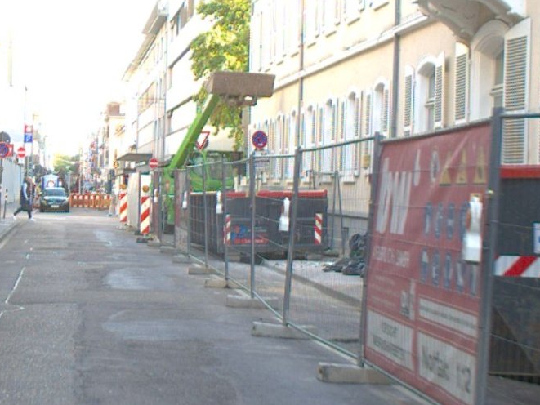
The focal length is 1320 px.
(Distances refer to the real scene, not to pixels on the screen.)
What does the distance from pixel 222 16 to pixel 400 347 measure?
62.4m

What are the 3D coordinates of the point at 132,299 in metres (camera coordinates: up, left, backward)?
(-1.26, 1.85, -17.81)

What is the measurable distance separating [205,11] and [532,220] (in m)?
64.9

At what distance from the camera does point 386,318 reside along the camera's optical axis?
1074cm

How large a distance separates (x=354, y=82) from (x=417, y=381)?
80.8 feet

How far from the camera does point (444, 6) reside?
23799 mm

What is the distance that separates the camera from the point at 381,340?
35.6 ft

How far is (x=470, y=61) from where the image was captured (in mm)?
24034

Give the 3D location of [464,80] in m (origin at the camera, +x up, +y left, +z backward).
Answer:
(2.10, -3.45, -24.25)

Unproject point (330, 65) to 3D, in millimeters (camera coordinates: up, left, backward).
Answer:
(3618, -1640, -37118)

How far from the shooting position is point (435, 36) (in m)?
26.5

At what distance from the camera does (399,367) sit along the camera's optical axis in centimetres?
1031

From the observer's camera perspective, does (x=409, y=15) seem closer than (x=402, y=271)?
No

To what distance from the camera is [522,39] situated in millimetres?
21480

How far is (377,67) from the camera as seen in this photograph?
3155 centimetres

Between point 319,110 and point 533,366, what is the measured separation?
2612 cm

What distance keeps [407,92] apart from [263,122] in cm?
2051

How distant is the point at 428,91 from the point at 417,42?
3.37 feet

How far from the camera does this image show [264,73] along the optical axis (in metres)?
44.2
